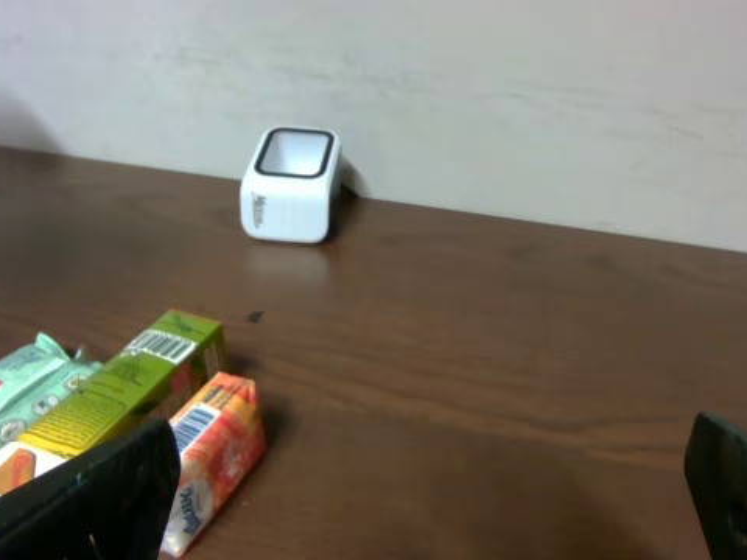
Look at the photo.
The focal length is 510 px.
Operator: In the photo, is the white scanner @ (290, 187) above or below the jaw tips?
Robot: above
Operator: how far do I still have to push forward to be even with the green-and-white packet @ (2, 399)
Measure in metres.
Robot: 0.141 m
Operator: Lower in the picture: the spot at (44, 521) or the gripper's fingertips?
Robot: the spot at (44, 521)
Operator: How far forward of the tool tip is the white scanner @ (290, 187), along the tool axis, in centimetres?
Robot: 40.4 cm
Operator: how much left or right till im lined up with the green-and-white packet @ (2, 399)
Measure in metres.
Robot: left 0.225 m
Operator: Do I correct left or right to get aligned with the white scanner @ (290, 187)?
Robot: left
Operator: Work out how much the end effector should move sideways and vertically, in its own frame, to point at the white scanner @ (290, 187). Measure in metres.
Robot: left 0.132 m / down 0.051 m
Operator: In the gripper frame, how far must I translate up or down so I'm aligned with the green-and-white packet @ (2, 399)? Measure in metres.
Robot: down 0.098 m
